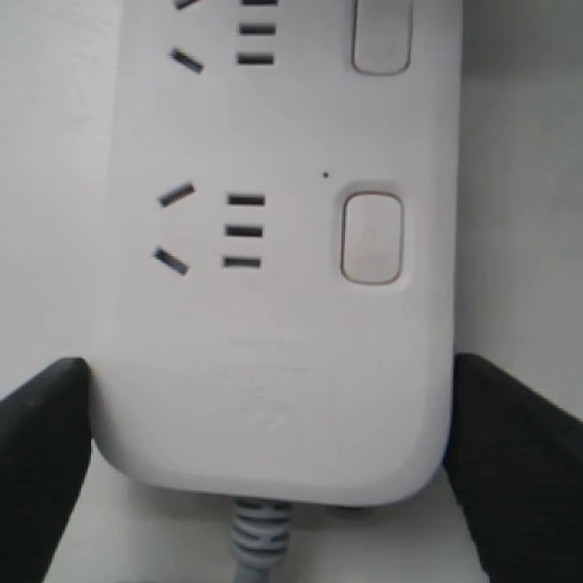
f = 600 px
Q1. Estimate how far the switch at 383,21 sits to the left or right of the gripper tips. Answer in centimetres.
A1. 2.2 cm to the right.

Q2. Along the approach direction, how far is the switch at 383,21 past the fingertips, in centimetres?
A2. Around 2.8 cm.

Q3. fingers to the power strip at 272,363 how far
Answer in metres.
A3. Around 0.016 m.

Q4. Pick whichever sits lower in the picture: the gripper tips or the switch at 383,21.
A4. The gripper tips.

